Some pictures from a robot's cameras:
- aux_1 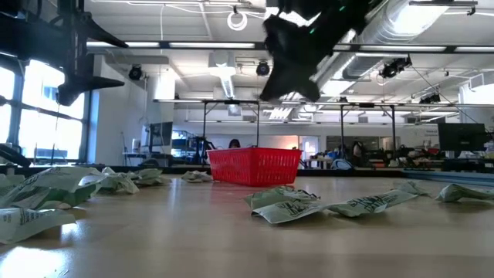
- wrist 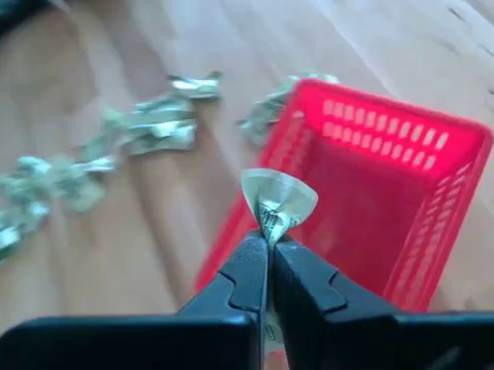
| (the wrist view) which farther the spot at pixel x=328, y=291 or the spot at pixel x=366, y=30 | The spot at pixel x=366, y=30 |
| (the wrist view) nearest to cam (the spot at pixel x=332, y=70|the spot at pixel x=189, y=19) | The spot at pixel x=332, y=70 |
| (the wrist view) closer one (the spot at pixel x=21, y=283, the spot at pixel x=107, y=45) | The spot at pixel x=21, y=283 |
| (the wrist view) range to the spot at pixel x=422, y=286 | 17 cm |
